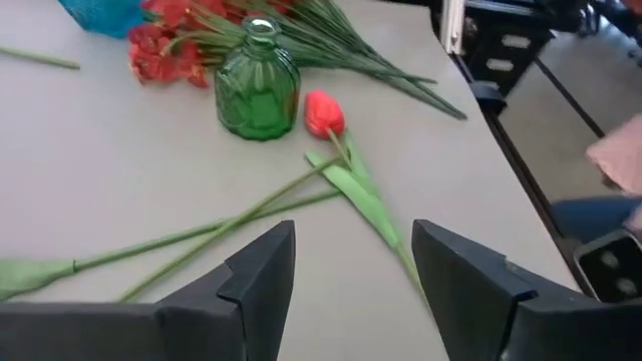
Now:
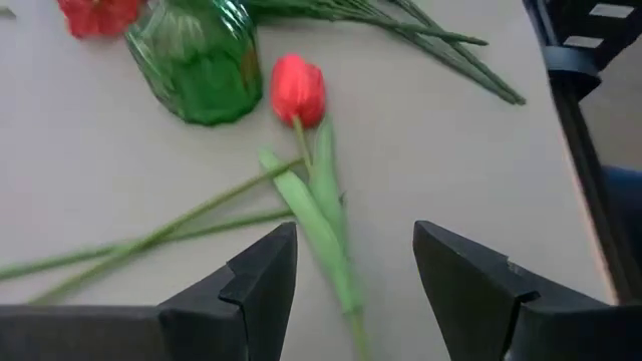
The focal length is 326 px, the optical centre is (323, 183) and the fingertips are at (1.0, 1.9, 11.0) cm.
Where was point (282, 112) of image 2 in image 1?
[318, 127]
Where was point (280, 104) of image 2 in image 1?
[317, 122]
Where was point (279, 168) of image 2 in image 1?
[324, 164]
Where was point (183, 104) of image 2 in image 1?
[246, 124]
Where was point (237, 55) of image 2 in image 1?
[289, 89]
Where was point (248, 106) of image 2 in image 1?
[289, 127]
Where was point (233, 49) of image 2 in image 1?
[287, 84]
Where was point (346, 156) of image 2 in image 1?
[366, 155]
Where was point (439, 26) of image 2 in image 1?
[403, 71]
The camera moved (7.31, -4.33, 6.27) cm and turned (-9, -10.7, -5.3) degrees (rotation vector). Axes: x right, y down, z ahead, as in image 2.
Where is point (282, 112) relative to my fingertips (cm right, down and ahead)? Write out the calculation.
Same point in image 1: (318, 127)
Lens distortion: small
Without the rotation = (318, 127) rotated by (9, 10.7, 5.3) degrees = (389, 74)
Shift in x = 389 - 282 = 107 px
Pixels from centre = 389 - 323 = 66 px
Depth = (focal length * move right - pixels from centre * move ahead) / shift = (326 * 7.31 - 66 * 6.27) / 107 = (2383.06 - 413.82) / 107 = 1969.24 / 107 = 18.4 cm
Right of the camera = (x - centre x) * depth / focal length = (282 - 323) * 18.4 / 326 = -2.3 cm
Down from the camera = (y - centre y) * depth / focal length = (112 - 183) * 18.4 / 326 = -4.0 cm
From the fingertips = (right, down, depth) - fingertips = (-2.3, -4.0, 18.4) - (1.0, 1.9, 11.0) = (-3.3, -5.9, 7.4) cm
Between the fingers? no
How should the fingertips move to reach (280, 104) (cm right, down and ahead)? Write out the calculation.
Same point in image 1: (317, 122)
Lens distortion: small
Without the rotation = (317, 122) rotated by (9, 10.7, 5.3) degrees = (388, 68)
Shift in x = 388 - 280 = 108 px
Pixels from centre = 388 - 323 = 65 px
Depth = (focal length * move right - pixels from centre * move ahead) / shift = (326 * 7.31 - 65 * 6.27) / 108 = (2383.06 - 407.55) / 108 = 1975.51 / 108 = 18.3 cm
Right of the camera = (x - centre x) * depth / focal length = (280 - 323) * 18.3 / 326 = -2.4 cm
Down from the camera = (y - centre y) * depth / focal length = (104 - 183) * 18.3 / 326 = -4.4 cm
From the fingertips = (right, down, depth) - fingertips = (-2.4, -4.4, 18.3) - (1.0, 1.9, 11.0) = (-3.4, -6.3, 7.3) cm
Between the fingers? no
